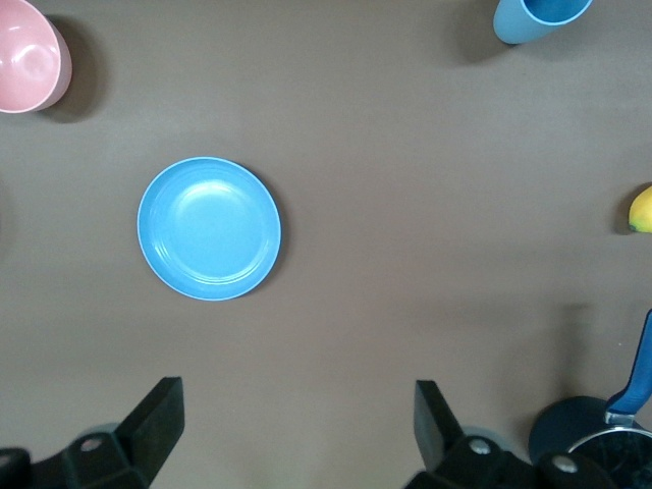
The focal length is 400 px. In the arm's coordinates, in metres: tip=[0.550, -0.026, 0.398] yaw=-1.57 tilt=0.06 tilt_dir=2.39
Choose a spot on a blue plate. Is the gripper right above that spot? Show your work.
Blue plate: at (209, 223)
Going straight down, the gripper lands at: (330, 242)
Offset right in the image ~ -0.170 m
Offset up in the image ~ 0.029 m
Image right, in the arm's axes = (cos(yaw), sin(yaw)) = (cos(-1.57), sin(-1.57)) = (0.001, -1.000)
Image up, in the arm's axes = (-sin(yaw), cos(yaw)) = (1.000, 0.001)
Move = offset right * image right + offset up * image up = -0.170 * (0.001, -1.000) + 0.029 * (1.000, 0.001) = (0.029, 0.170) m
Target = tip + move = (0.550, -0.026) + (0.029, 0.170) = (0.579, 0.144) m
Length of the move = sqrt(0.029**2 + 0.170**2) = 0.172 m
Lined up (within 0.02 m)? 0.172 >= 0.02, so no
